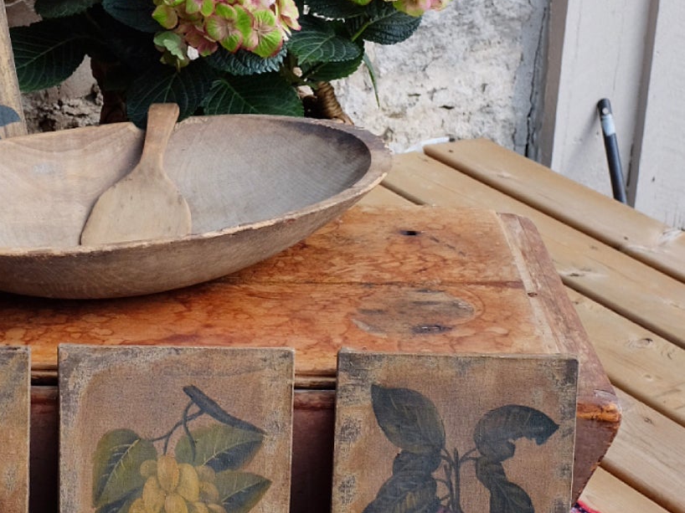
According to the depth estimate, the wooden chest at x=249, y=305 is 1.77 m from the camera.
